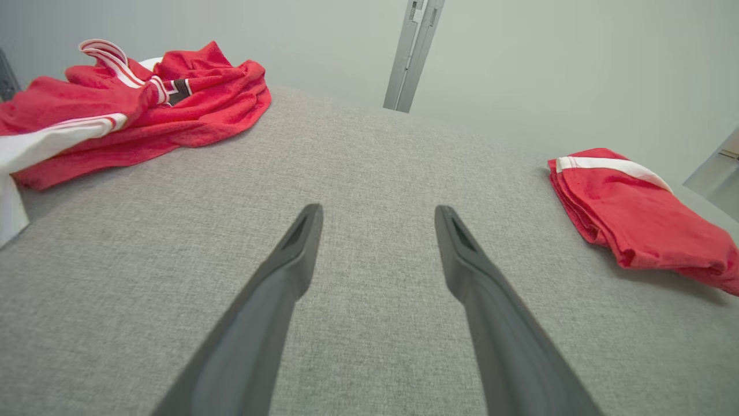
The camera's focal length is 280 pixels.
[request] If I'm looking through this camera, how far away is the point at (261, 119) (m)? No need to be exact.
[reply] Estimated at 0.31 metres.
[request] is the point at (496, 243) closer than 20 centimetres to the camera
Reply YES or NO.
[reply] NO
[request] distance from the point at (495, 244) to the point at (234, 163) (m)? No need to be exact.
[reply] Looks like 0.23 metres.
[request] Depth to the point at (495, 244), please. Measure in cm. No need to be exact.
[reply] About 23 centimetres from the camera.
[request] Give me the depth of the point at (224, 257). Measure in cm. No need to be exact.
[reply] Roughly 18 centimetres.
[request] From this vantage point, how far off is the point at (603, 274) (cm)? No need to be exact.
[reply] Around 24 centimetres.
